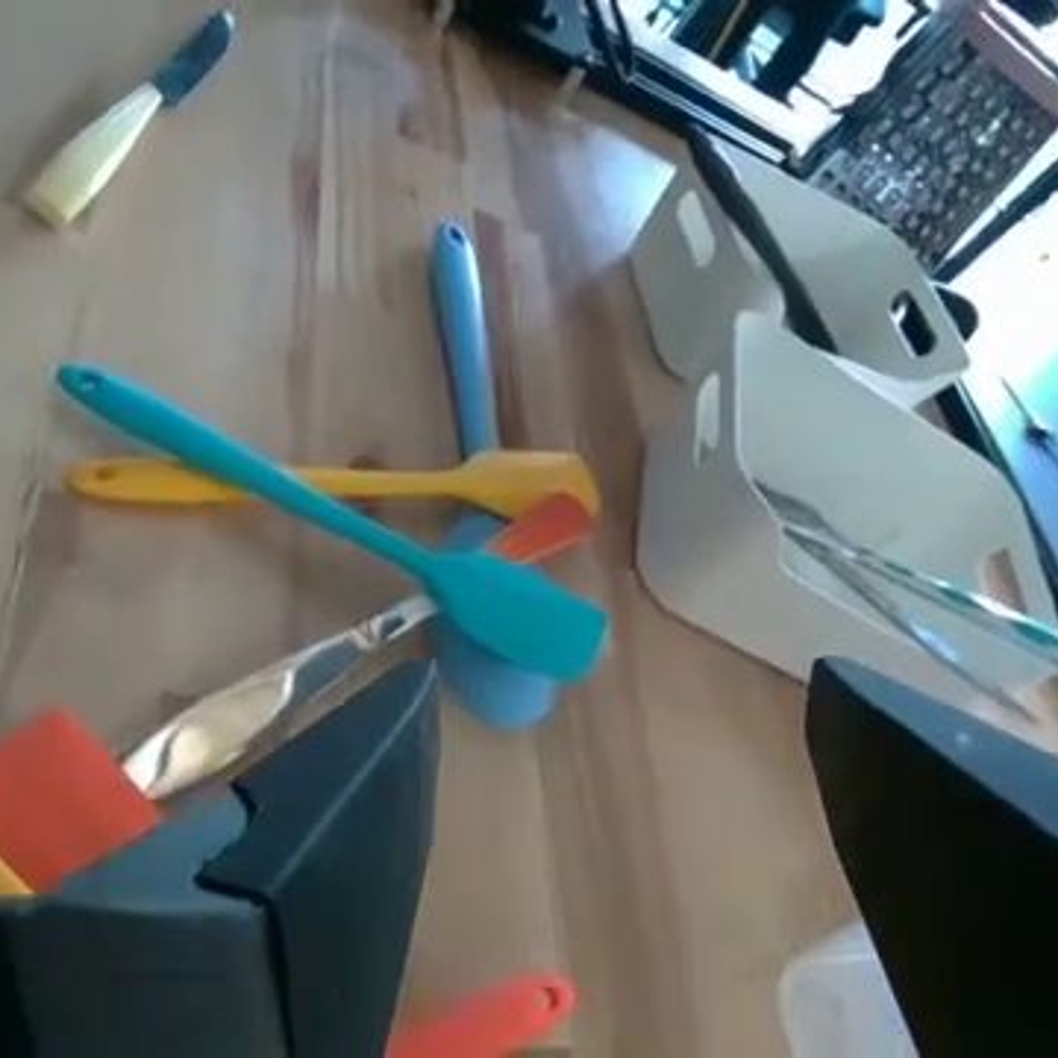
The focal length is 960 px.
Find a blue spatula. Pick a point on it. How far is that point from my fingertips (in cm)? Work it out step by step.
Where the fingertips would meet: at (642, 690), depth ≈ 10.9 cm
Blue spatula: at (509, 606), depth ≈ 34.2 cm
Ahead = object depth − fingertip depth = 34.2 − 10.9 = 23.3 cm
Right of the fingertips ≈ -2.5 cm
Down from the fingertips ≈ 1.0 cm
Distance = √(ahead² + right² + down²) = √(23.3² + (-2.5)² + 1.0²) = 23.5 cm
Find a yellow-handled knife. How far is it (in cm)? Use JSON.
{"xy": [92, 157], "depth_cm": 38.3}
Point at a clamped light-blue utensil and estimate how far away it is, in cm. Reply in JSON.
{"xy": [509, 695], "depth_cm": 34.6}
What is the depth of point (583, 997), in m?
0.304
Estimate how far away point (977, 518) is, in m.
0.516
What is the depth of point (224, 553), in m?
0.327
